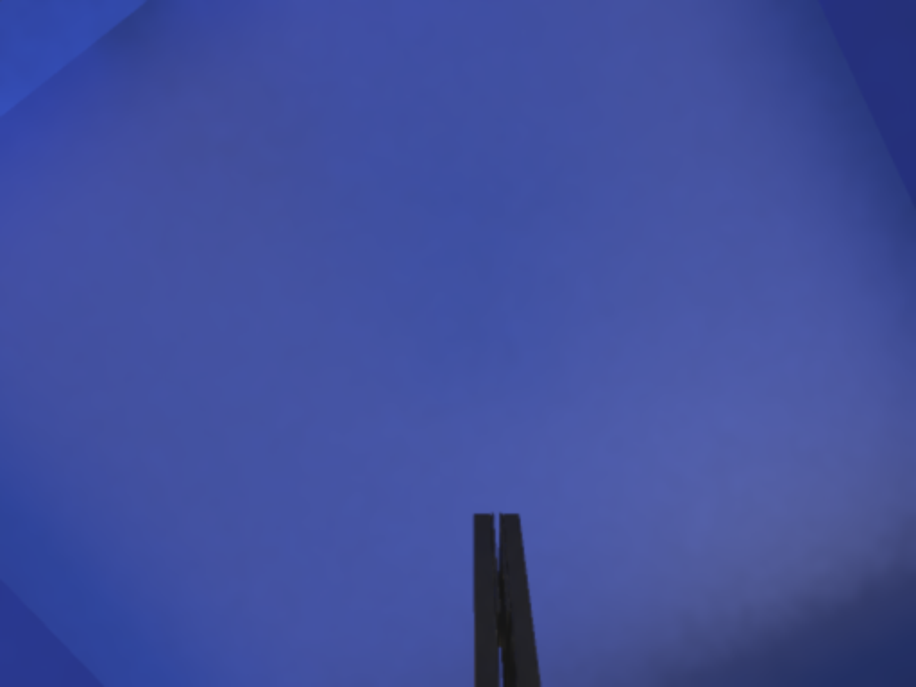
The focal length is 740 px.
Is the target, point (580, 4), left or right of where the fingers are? Right.
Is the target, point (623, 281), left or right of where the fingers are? Right.
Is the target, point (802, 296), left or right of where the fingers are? Right.
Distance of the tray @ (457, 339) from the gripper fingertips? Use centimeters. It's 6.5cm.
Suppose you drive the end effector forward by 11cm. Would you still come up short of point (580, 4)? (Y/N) N
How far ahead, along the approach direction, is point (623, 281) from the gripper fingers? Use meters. Roughly 0.058m.
